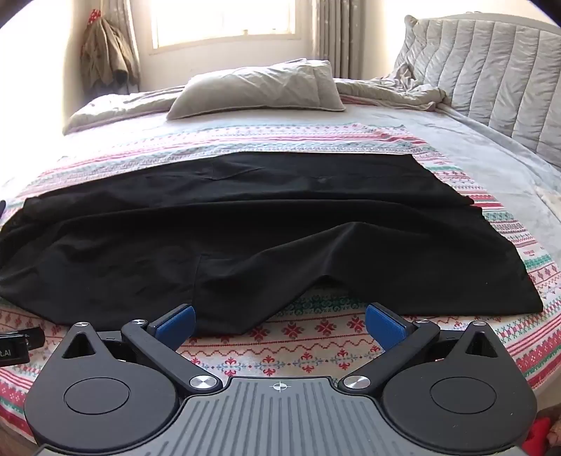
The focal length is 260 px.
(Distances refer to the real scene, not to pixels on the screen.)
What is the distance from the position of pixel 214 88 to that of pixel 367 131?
581 millimetres

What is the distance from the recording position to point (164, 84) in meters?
1.933

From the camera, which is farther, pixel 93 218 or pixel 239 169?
pixel 239 169

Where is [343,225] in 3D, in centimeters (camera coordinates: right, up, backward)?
(6.4, 1.8, -26.5)

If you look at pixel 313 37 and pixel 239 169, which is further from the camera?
pixel 313 37

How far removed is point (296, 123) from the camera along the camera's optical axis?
705 mm

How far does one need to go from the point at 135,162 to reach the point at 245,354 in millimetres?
519

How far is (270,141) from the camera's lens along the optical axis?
573 millimetres

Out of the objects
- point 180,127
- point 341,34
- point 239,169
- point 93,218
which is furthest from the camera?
point 341,34

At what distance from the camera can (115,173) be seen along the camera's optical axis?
478mm

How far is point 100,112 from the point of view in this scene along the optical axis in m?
0.962

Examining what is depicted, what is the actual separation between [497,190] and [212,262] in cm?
59.2

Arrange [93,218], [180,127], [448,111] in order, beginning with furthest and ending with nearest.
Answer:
1. [448,111]
2. [180,127]
3. [93,218]

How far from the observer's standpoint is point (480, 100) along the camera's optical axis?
0.761m

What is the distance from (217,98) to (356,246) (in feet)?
2.767

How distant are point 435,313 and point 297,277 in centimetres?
14.0

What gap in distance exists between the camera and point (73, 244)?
0.901 feet

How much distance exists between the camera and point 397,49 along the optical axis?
4.768ft

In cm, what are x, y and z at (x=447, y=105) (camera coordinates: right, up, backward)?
(83.0, 68.8, -97.2)

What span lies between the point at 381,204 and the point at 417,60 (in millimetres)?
1501

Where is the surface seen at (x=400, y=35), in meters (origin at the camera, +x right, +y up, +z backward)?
(0.903, 1.580, -1.354)

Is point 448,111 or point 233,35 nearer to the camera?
point 448,111

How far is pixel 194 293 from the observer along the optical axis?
0.228 m
